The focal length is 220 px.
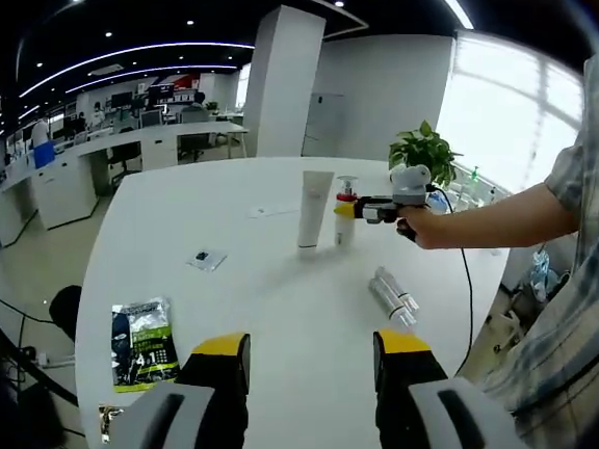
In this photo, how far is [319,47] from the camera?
2.186 m

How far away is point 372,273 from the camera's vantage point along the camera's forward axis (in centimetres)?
44.0

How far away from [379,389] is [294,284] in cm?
32.6

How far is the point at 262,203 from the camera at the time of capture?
2.152ft

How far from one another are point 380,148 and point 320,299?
2.786 meters

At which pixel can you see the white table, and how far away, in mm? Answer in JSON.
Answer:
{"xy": [278, 305], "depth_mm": 345}

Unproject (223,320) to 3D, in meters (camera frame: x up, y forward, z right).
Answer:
(-0.145, 0.299, -0.118)

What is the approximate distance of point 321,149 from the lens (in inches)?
136.82

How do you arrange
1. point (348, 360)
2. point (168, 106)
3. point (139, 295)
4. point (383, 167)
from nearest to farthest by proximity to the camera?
point (348, 360), point (139, 295), point (383, 167), point (168, 106)

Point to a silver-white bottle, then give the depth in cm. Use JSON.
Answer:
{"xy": [392, 295], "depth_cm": 35.2}

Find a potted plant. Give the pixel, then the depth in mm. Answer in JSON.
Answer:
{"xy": [423, 150], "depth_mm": 886}

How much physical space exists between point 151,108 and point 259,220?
4503 millimetres

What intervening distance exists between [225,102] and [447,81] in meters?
5.391

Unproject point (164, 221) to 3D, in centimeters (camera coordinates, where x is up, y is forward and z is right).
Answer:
(1.0, 50.2, -35.5)

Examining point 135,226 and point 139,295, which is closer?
point 139,295

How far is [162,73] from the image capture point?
426.3 centimetres

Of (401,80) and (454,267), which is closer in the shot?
(454,267)

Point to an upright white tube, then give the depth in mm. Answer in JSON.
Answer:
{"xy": [314, 210], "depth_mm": 405}

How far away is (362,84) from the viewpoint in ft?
8.600

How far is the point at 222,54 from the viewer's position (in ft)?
14.095

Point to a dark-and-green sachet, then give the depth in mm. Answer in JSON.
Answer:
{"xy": [139, 342], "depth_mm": 222}

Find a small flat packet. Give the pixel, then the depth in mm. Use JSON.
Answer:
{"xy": [206, 259], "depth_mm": 411}

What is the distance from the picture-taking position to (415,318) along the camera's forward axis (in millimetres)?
340
